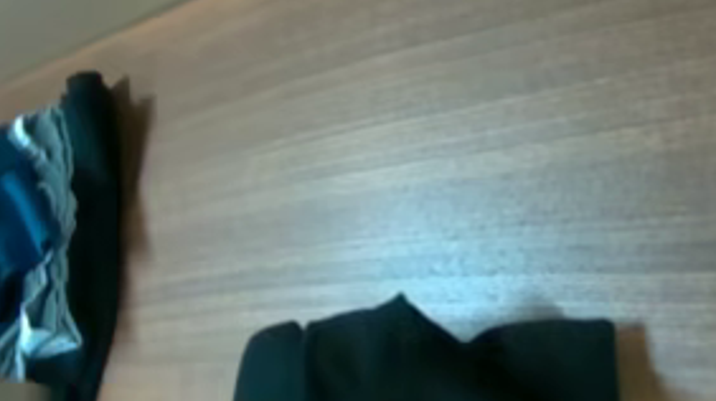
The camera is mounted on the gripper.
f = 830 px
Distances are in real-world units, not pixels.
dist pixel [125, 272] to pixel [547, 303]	0.37 metres.
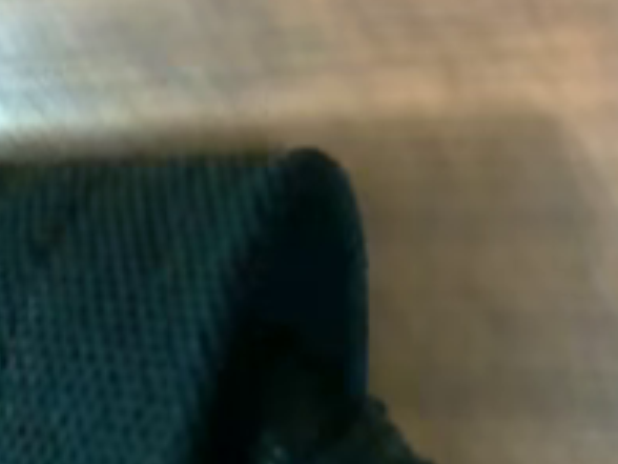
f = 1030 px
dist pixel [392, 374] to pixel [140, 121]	0.03 metres.
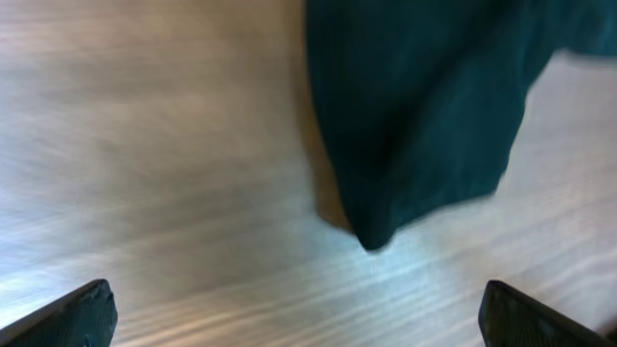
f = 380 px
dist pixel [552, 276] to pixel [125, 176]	0.39 metres.
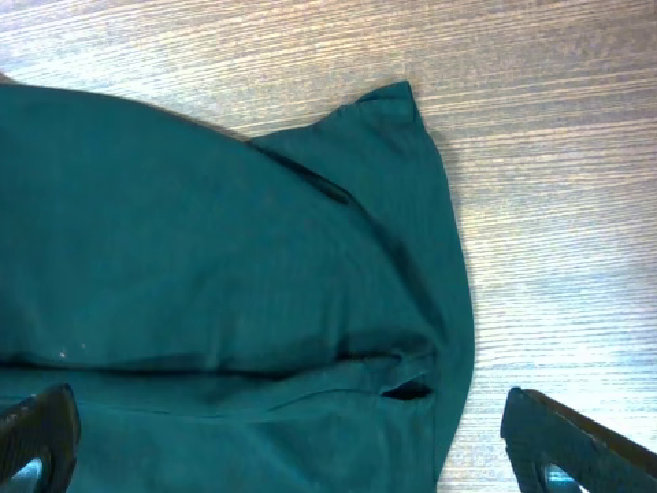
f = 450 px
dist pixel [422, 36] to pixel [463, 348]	0.20 metres.
